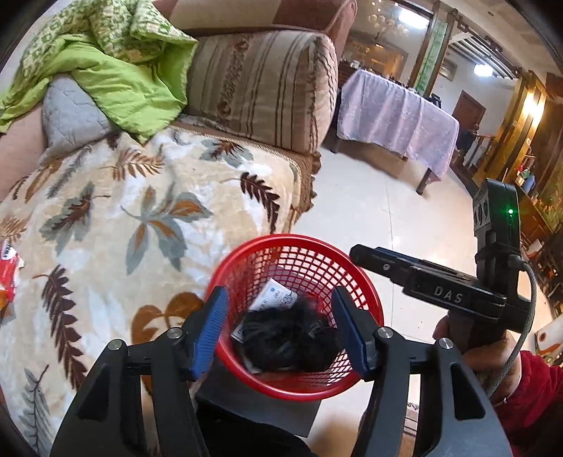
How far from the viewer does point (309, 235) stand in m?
0.956

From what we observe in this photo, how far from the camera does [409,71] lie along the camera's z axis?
2.097 m

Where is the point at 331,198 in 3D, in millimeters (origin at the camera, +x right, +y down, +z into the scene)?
(291, -202, 1196)

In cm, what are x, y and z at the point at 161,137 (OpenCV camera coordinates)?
(-29.9, -24.3, 44.5)

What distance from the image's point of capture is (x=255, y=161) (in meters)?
0.436

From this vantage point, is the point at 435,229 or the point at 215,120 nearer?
the point at 215,120

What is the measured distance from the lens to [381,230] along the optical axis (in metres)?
1.099

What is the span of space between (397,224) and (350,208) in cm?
33.3

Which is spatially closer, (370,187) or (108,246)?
(108,246)

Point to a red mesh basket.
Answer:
[303, 246]

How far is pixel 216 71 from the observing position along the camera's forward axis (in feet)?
1.571

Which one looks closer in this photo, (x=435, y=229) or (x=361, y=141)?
(x=435, y=229)

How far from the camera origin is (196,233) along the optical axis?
0.272 m

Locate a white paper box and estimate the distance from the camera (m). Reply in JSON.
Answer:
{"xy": [273, 295], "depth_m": 0.316}

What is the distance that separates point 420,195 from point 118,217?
2.004 metres

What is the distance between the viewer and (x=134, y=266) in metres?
0.215

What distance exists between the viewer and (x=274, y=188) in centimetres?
40.2

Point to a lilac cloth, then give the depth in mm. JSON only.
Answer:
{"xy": [394, 113], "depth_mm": 1299}

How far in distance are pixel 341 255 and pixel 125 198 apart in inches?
13.80

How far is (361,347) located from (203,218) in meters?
0.274
